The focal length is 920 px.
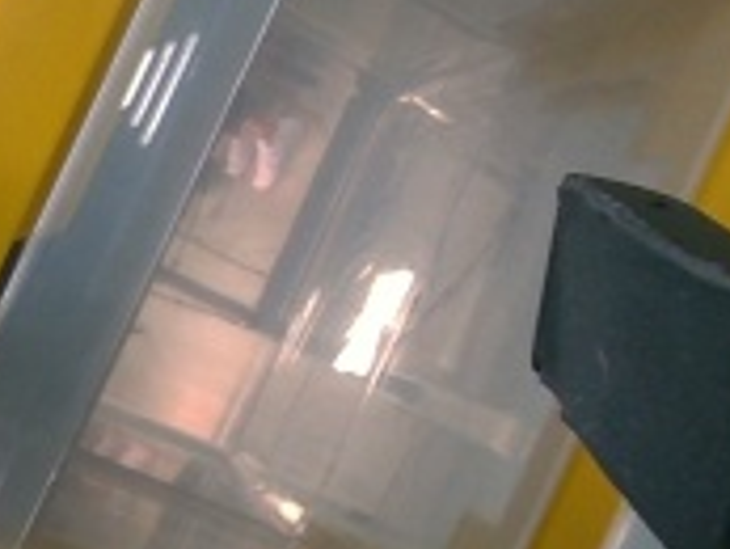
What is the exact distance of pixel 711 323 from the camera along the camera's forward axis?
3.65 inches

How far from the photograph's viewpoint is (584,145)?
0.14m

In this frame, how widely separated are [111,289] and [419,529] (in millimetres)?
62

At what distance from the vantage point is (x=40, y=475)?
9.2cm

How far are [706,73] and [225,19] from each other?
7.7 cm

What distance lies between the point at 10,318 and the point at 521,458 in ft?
0.25

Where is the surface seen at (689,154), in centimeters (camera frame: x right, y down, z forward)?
(4.6, -1.7, 14.4)

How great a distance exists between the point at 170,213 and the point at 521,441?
0.07 meters

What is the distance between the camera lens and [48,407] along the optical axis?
9.4 centimetres

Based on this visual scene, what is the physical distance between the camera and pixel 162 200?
0.334 feet

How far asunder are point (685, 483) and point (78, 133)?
0.07m

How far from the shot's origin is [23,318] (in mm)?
96

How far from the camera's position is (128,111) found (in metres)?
0.10

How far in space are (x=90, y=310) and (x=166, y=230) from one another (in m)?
0.01

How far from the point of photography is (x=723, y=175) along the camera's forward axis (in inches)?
5.71

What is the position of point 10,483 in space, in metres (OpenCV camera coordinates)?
(-0.037, 0.022, 0.091)

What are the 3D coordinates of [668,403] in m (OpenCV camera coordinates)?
(0.030, 0.013, 0.098)

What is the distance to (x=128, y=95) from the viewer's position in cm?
10.2
